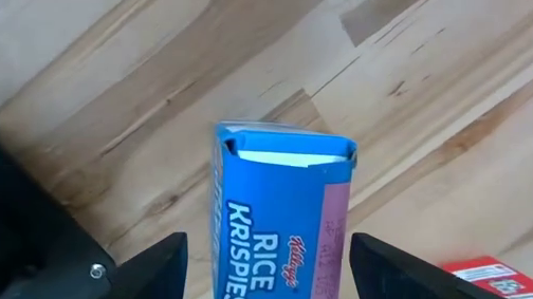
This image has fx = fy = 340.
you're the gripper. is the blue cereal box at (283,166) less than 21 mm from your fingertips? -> No
